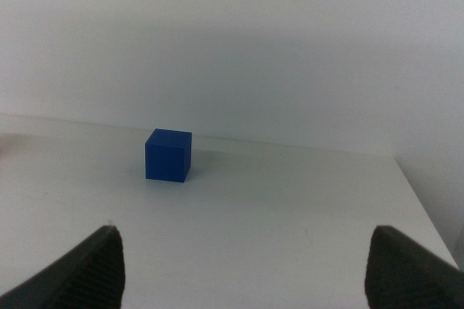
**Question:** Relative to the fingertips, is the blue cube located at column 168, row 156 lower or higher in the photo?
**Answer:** higher

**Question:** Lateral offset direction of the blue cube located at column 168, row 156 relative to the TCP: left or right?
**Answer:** left

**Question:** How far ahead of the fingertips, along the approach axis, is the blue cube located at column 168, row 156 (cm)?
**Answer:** 36.6

